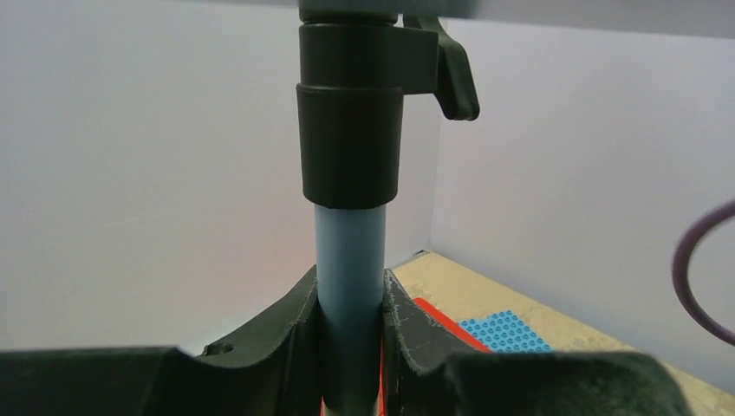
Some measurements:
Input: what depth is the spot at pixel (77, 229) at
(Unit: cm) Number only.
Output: 46.5
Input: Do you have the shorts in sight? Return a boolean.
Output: False
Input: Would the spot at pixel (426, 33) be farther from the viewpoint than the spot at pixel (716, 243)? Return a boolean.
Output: False
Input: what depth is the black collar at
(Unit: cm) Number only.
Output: 8.8
